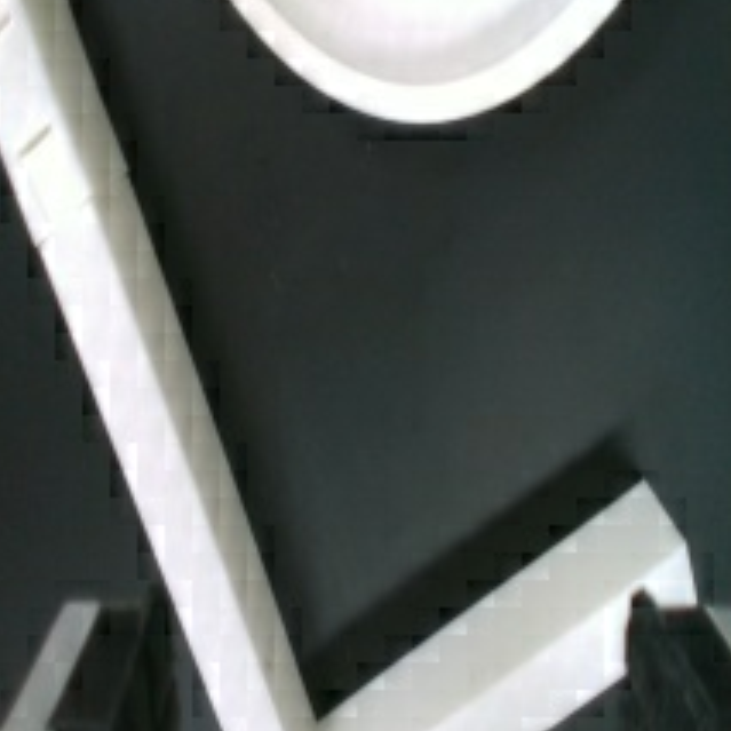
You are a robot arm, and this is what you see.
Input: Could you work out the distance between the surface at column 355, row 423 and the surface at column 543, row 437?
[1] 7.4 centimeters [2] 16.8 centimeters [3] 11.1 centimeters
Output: [1] 7.4 centimeters
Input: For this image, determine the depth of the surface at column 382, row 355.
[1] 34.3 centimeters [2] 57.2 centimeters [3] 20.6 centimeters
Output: [3] 20.6 centimeters
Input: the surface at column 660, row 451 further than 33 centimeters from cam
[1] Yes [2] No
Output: [2] No
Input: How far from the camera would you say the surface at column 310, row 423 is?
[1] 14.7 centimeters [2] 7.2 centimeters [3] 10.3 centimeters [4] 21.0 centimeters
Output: [4] 21.0 centimeters
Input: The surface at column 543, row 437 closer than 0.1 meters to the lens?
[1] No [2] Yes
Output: [1] No
